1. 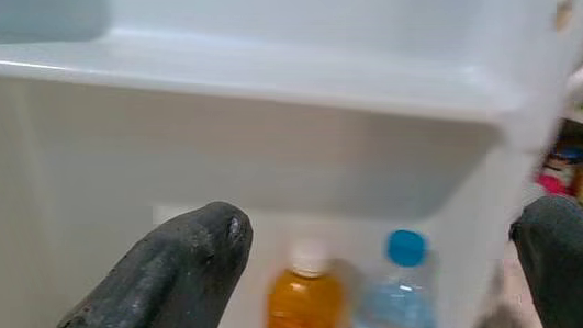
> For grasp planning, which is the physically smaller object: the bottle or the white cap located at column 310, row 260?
The white cap
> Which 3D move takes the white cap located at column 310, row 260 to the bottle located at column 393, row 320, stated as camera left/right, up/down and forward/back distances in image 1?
Right by 6.1 centimeters, then down by 4.7 centimeters, then forward by 1.3 centimeters
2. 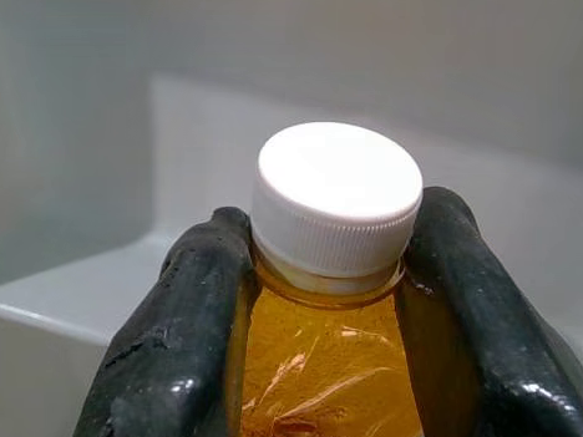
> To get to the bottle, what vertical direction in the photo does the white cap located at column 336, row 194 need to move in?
Down
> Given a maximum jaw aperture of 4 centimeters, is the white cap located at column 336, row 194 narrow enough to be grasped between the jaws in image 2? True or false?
True
